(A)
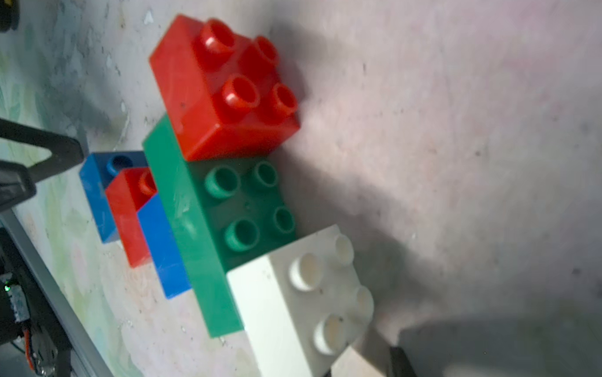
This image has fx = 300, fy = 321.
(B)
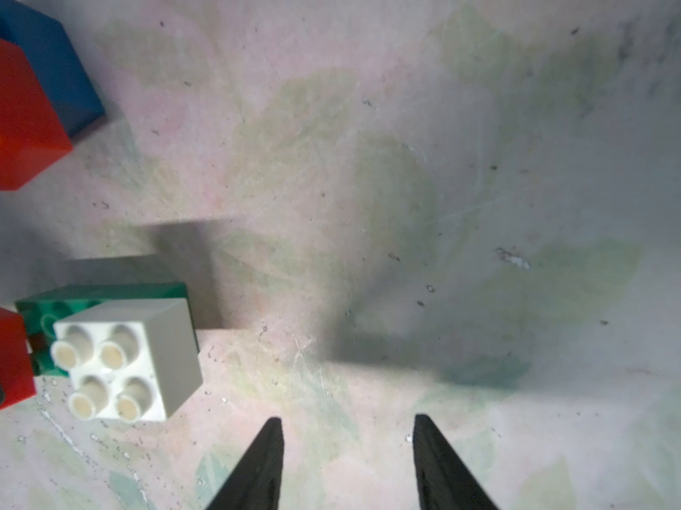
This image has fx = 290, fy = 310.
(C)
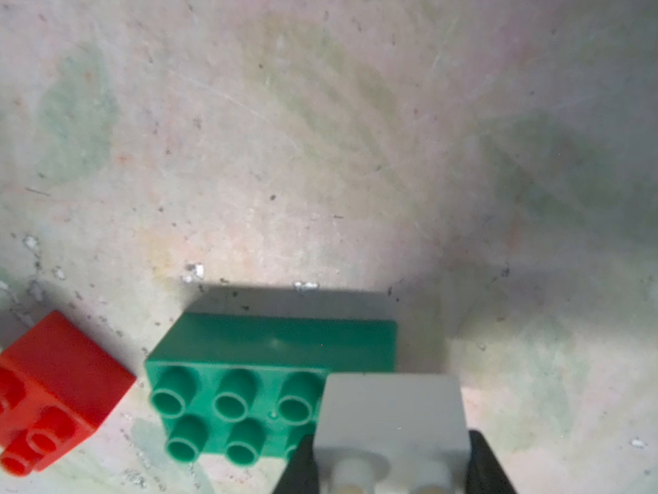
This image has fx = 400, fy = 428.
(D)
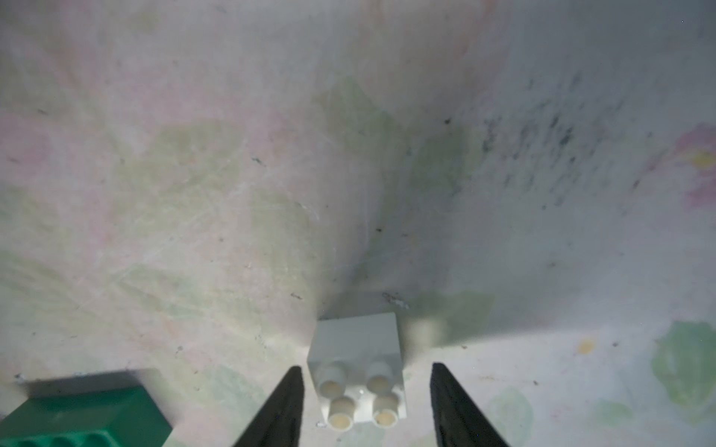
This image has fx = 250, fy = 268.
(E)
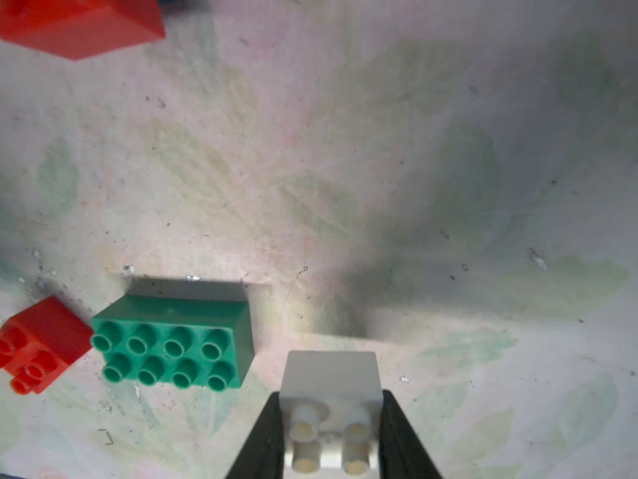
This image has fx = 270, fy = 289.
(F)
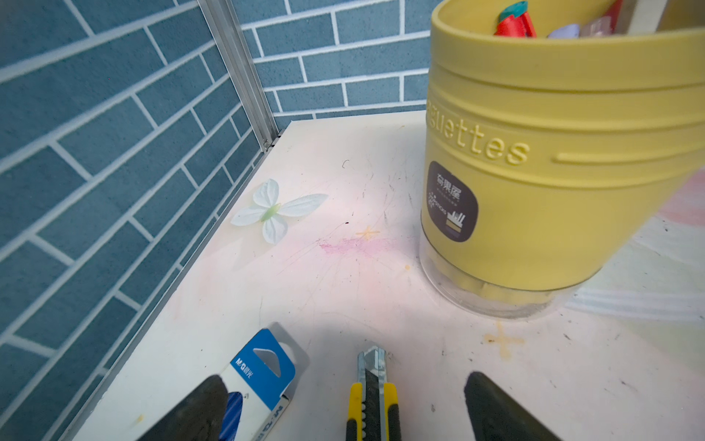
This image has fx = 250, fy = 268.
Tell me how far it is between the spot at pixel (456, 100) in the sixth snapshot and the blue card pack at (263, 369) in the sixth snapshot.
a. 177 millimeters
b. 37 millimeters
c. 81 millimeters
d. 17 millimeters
a

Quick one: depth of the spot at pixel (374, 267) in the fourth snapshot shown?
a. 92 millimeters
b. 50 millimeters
a

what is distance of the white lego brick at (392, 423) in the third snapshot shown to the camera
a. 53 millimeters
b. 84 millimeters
b

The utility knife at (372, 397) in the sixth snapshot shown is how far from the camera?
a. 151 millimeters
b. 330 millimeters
a

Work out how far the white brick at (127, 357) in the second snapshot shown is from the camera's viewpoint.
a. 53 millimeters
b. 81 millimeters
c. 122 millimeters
b

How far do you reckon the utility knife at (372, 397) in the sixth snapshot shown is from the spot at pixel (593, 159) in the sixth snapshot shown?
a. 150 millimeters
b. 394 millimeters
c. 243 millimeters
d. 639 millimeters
a

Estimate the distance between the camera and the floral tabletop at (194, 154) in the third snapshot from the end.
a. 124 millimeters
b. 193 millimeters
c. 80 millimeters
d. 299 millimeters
c

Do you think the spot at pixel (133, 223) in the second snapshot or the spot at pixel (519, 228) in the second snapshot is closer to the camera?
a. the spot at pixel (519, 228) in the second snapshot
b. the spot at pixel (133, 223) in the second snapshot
a

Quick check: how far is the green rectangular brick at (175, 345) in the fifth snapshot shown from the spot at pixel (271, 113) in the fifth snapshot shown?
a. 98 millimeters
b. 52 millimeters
a

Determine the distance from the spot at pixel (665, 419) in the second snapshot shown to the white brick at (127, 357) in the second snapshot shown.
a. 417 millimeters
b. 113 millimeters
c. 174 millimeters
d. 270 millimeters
c

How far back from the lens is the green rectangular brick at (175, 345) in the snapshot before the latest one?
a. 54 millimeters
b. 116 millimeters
b

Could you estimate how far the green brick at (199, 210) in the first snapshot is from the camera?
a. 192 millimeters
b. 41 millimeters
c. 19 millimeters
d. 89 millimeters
d

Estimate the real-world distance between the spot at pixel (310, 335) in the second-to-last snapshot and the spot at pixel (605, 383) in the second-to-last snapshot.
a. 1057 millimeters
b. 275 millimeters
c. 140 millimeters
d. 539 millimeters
c

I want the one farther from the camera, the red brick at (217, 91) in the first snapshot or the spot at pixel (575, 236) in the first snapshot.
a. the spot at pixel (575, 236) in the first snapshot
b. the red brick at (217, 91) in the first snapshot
b

